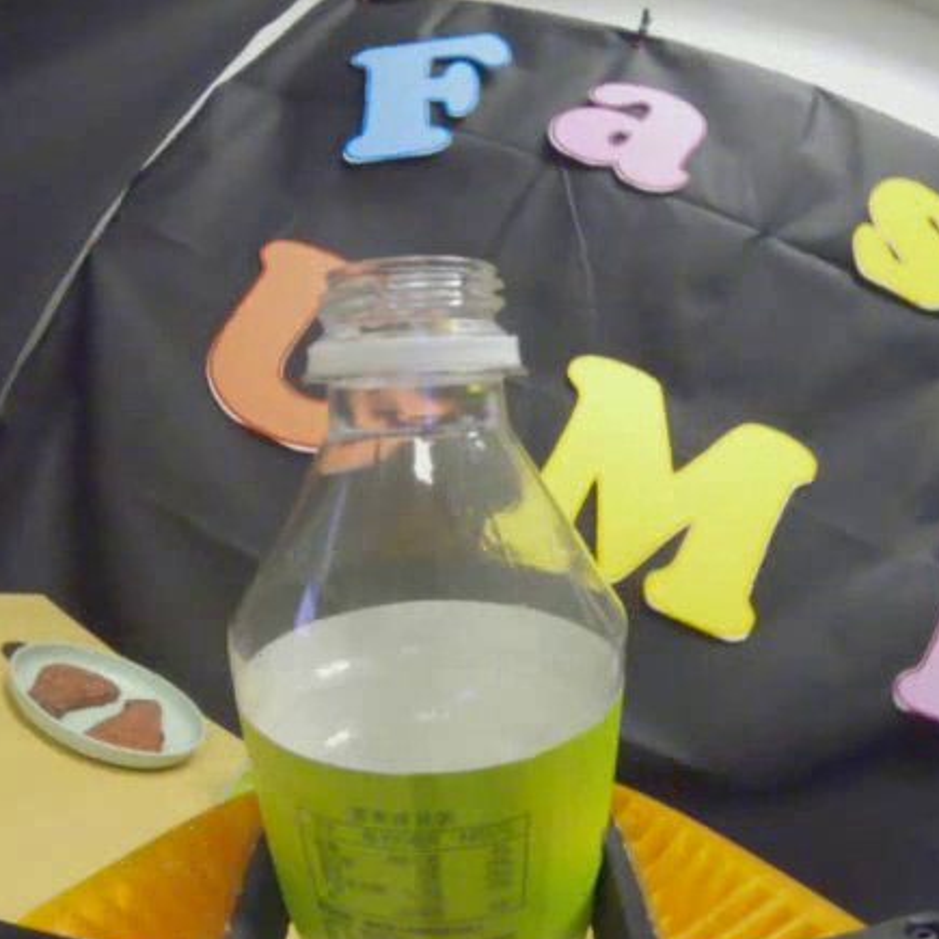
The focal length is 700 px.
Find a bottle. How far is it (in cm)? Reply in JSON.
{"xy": [426, 624], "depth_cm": 9.4}
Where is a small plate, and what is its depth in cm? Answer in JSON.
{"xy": [139, 685], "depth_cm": 72.4}
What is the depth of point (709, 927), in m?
0.082
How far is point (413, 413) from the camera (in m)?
0.103
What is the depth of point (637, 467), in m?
0.807
